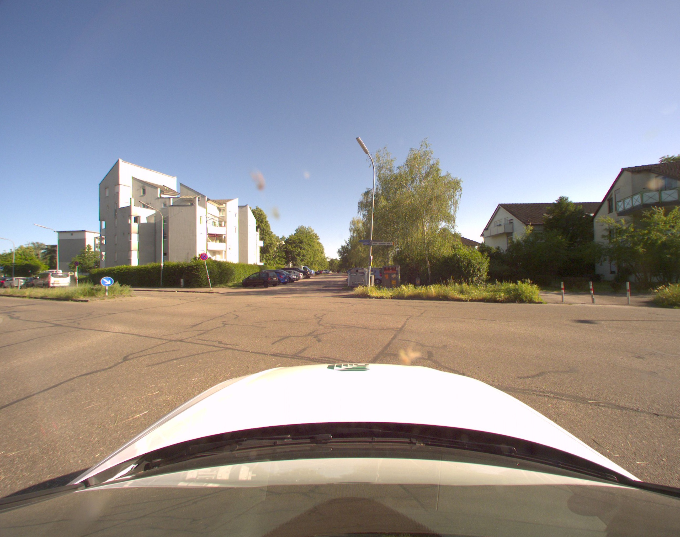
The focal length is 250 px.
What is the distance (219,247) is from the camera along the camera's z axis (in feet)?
142

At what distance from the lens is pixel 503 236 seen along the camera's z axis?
36.9m

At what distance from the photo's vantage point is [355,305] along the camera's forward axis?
1156cm

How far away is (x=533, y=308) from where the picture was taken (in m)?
9.97

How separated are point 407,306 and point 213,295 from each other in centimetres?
1394

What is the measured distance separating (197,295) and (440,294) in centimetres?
1652

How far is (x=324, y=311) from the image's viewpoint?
377 inches

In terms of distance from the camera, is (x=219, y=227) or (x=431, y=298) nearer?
(x=431, y=298)

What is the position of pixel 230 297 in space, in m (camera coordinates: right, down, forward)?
(-7.42, 1.97, 16.50)

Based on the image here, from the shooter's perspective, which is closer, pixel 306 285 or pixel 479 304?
pixel 479 304

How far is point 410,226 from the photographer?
18.8 meters

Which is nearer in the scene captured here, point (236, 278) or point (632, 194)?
point (632, 194)

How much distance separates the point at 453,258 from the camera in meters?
17.9

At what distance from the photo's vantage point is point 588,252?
56.3 feet

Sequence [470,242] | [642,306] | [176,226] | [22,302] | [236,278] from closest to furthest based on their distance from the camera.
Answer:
[642,306] → [22,302] → [236,278] → [176,226] → [470,242]

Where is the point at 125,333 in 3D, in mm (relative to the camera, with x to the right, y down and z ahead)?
(-5826, 1758, 6760)

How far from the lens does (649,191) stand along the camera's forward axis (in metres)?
20.0

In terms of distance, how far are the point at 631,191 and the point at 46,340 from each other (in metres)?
34.6

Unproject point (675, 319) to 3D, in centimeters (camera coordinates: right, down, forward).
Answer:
(941, 148, 724)

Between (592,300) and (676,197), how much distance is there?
45.1 ft

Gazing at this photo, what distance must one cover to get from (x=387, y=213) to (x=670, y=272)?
58.3 ft

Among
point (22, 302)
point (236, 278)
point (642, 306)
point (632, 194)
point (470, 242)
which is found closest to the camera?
point (642, 306)

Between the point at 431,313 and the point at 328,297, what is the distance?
7.86m
